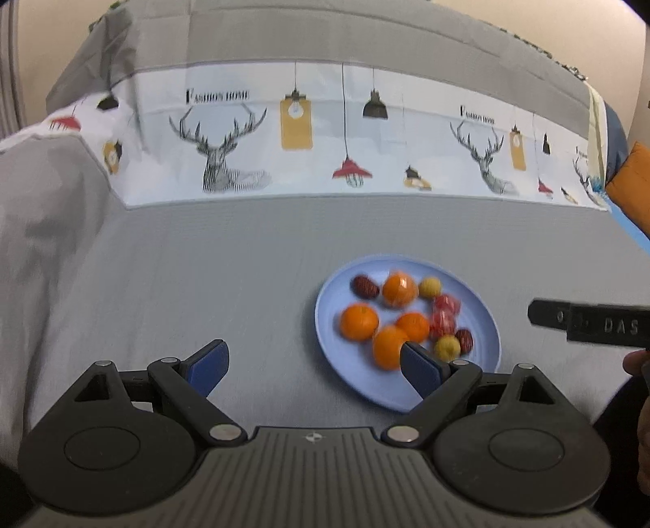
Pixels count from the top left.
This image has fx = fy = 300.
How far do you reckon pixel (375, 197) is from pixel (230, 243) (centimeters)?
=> 27.3cm.
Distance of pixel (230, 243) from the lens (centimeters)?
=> 39.5cm.
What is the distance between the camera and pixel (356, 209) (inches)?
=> 19.3in.
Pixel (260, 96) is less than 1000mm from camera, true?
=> Yes.
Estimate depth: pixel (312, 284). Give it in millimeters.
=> 352mm.
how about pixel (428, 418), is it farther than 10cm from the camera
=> No.
